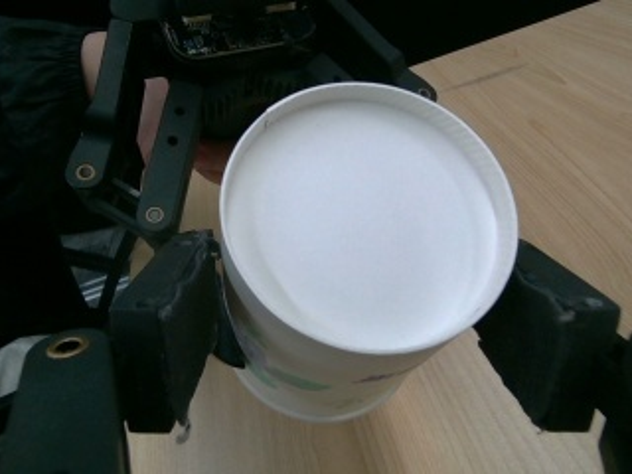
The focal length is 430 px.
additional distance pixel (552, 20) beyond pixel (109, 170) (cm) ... 33.4
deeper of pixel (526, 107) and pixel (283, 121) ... pixel (526, 107)
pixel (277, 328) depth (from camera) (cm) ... 7.2
